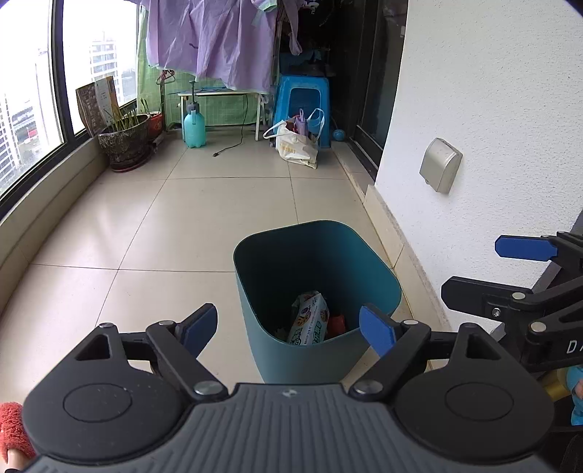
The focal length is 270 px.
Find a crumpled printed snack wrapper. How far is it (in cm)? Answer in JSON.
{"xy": [310, 322], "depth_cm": 46.2}
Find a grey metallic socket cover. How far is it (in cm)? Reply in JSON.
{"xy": [441, 169], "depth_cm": 52.3}
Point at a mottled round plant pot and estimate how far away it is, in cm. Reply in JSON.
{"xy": [124, 144], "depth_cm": 108.6}
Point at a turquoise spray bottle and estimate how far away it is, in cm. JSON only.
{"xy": [194, 127], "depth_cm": 132.2}
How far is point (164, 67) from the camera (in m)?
1.102
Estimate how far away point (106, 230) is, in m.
0.823
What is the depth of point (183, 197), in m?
1.010
